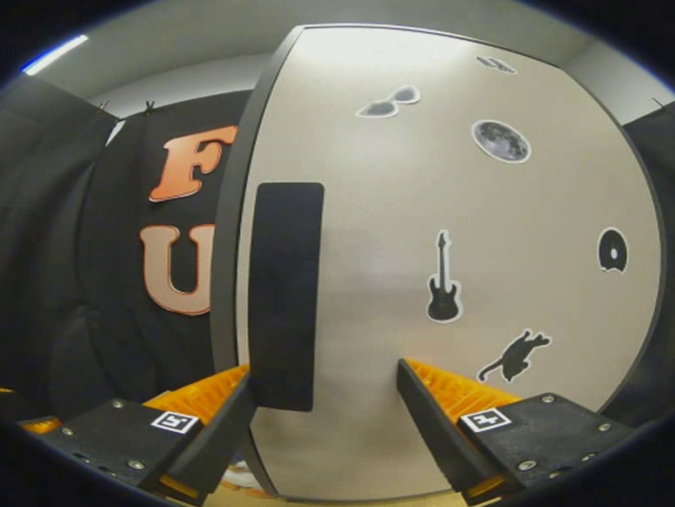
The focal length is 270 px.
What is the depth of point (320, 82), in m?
0.172
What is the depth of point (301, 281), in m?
0.122
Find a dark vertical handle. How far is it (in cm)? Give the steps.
Pixel: (284, 258)
Endpoints: (248, 293), (317, 297)
Size in the image = √((317 − 248)² + (297 − 293)²) = 69 px
True size ≈ 3.3 cm
Depth = focal length × true size / size in the image = 270 × 3.3 / 69 = 12.9 cm
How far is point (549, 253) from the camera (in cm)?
15.3
